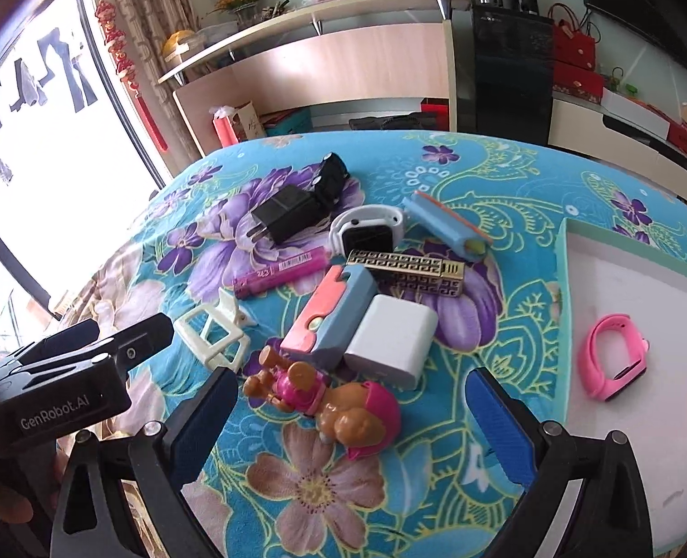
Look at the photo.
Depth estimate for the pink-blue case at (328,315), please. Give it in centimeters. 15.7 cm.
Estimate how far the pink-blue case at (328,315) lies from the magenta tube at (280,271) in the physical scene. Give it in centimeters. 7.2 cm.
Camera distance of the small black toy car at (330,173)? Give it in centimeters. 26.8 cm.
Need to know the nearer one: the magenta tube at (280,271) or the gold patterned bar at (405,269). The gold patterned bar.
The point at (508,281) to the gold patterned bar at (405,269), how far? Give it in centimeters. 7.9 cm.
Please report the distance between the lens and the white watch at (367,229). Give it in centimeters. 19.4 cm.
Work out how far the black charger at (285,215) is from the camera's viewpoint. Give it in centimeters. 23.8 cm.
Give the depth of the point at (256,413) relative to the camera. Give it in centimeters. 14.9 cm.
